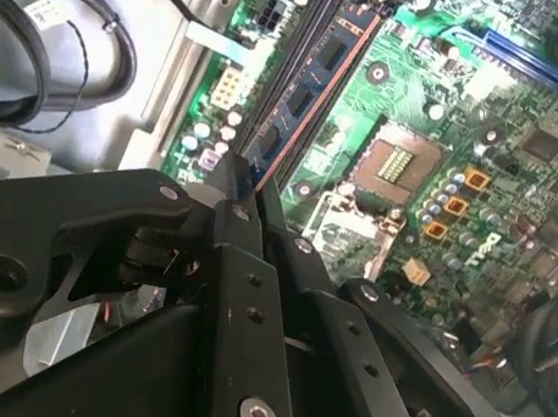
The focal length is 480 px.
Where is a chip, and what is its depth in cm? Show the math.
Pixel: (542, 145)
Endpoints: (536, 159), (549, 133)
Span in the image = √((549 - 536)² + (159 - 133)²) = 29 px
Real span ≈ 1.5 cm
Distance = focal length · real span / span in the image = 480 · 1.5 / 29 = 24.8 cm
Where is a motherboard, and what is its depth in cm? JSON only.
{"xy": [424, 99], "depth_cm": 25.4}
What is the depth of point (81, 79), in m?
0.265
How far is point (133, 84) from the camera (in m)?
0.266
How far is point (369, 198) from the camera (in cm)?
28.0
